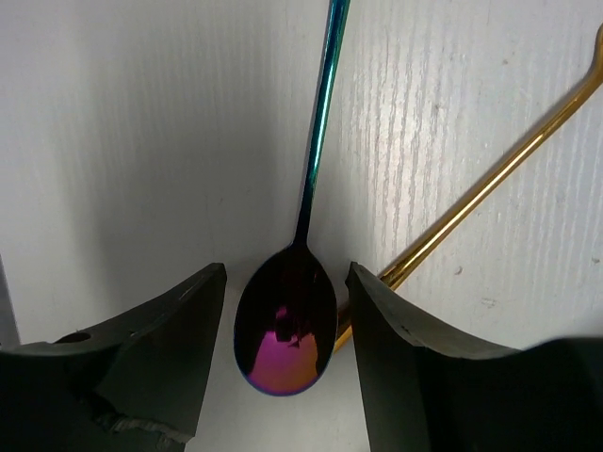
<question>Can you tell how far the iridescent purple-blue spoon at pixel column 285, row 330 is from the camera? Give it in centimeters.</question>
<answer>13.9cm</answer>
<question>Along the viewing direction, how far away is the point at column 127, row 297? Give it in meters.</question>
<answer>0.156m</answer>
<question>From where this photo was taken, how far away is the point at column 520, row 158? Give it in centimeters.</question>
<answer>13.7cm</answer>
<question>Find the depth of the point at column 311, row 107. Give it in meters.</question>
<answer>0.134m</answer>
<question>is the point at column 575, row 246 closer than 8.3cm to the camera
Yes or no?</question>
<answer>no</answer>
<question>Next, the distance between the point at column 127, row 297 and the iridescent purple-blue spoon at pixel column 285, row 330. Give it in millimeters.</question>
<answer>70mm</answer>
